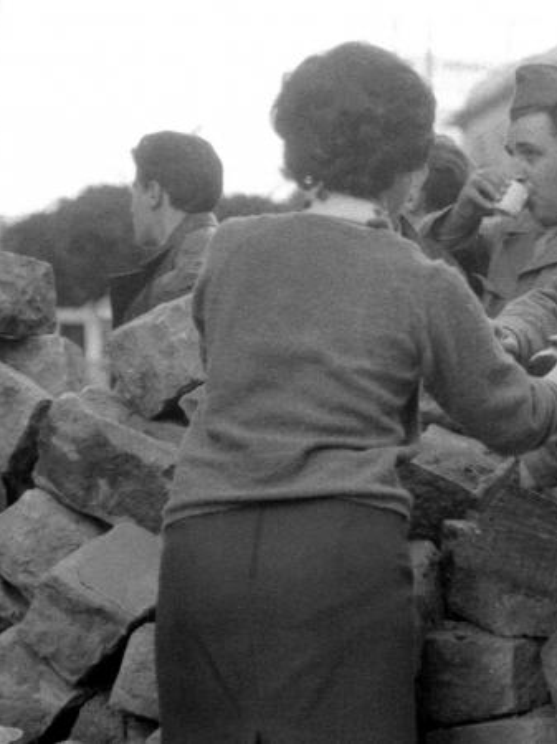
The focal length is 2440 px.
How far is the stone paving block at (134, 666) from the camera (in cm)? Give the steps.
Opposite edges: (147, 623), (152, 722)
True size ≈ 18.8 cm
Size in pixels = sqrt((152 - 147)^2 + (722 - 623)^2) = 99 px
Distance from the camera = focal length * true size / size in pixels = 2440 * 18.8 / 99 = 463.4 cm
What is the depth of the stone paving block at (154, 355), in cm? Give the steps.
Opposite edges: (108, 385), (200, 335)
True size ≈ 21.7 cm
Size in pixels = sqrt((200 - 108)^2 + (385 - 335)^2) = 105 px
Distance from the camera = focal length * true size / size in pixels = 2440 * 21.7 / 105 = 504.3 cm
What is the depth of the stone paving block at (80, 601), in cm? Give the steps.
Opposite edges: (158, 535), (42, 659)
True size ≈ 33.9 cm
Size in pixels = sqrt((158 - 42)^2 + (659 - 535)^2) = 170 px
Distance from the camera = focal length * true size / size in pixels = 2440 * 33.9 / 170 = 486.6 cm
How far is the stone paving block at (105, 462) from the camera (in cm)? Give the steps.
Opposite edges: (36, 428), (166, 500)
True size ≈ 31.0 cm
Size in pixels = sqrt((166 - 36)^2 + (500 - 428)^2) = 149 px
Distance from the camera = focal length * true size / size in pixels = 2440 * 31.0 / 149 = 507.7 cm
